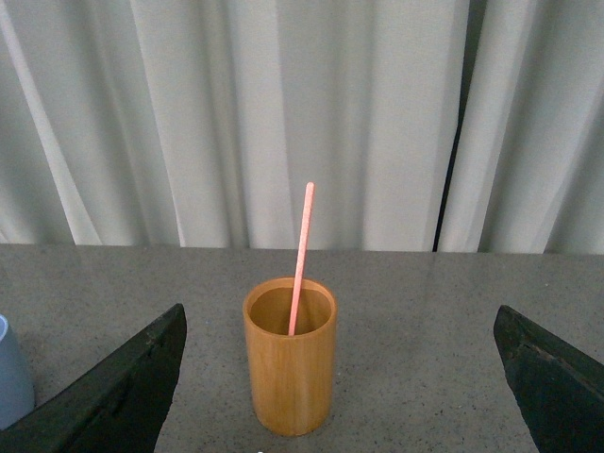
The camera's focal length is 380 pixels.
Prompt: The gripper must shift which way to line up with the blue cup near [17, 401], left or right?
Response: Left

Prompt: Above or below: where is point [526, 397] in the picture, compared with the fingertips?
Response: Below

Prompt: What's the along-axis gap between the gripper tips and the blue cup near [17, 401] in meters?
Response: 0.157 m

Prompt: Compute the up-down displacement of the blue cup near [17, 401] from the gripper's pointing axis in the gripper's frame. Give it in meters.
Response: 0.260 m down

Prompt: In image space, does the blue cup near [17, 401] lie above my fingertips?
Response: No

